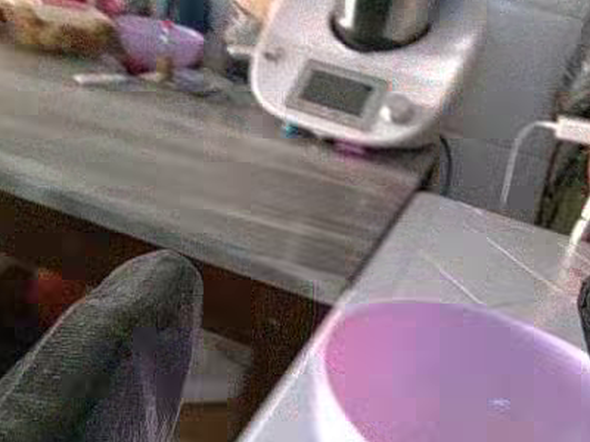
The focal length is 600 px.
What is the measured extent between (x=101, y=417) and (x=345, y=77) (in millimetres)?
768

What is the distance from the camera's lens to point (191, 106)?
2.680 feet

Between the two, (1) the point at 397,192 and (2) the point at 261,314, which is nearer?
(2) the point at 261,314

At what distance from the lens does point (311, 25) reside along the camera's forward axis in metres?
0.84

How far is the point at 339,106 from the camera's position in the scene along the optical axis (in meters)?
0.78

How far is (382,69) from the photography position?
2.603 ft

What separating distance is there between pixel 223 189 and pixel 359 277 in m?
0.17

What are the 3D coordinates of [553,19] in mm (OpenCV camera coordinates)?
(399, -310, 908)

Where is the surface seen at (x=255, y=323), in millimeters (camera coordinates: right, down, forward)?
(-30, 81, 475)

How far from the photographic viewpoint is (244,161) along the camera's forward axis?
0.64 metres

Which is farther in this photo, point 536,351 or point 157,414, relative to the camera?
point 536,351

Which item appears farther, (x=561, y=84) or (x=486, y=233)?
(x=561, y=84)

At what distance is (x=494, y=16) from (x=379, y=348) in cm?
83.1

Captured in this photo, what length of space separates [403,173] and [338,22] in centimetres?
24.5

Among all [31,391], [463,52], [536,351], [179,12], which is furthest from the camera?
[179,12]

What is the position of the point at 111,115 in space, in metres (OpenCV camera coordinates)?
(-0.201, -0.116, 0.689)

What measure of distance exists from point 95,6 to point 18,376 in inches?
44.57

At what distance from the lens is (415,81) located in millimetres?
778

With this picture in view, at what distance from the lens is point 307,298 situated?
44.1 cm

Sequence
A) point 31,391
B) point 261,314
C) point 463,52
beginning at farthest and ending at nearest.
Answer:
1. point 463,52
2. point 261,314
3. point 31,391

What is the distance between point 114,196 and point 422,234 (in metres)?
0.27

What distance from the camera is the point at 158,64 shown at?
3.042 ft

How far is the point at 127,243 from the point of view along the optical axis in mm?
476
